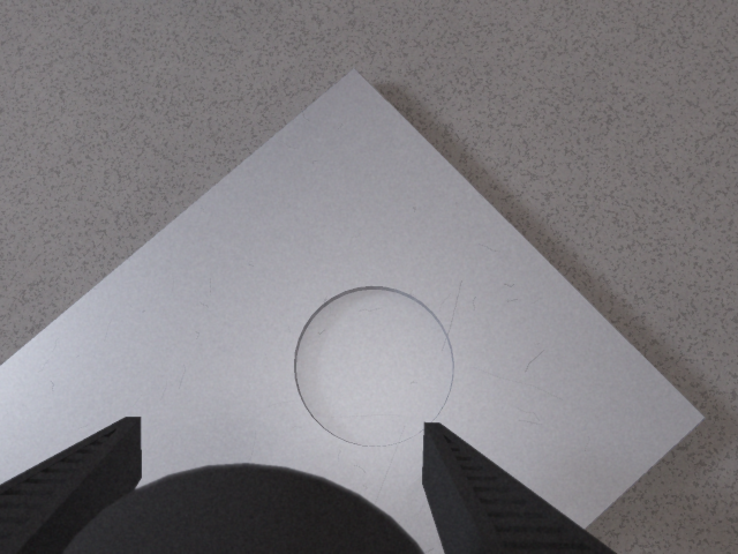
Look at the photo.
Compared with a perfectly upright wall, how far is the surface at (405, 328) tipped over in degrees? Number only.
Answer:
90
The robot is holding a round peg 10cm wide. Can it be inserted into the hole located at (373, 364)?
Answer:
Nope
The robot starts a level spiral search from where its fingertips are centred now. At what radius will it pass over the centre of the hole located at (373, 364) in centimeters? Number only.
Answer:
3
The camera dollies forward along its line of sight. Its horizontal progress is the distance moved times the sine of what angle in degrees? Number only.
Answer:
13
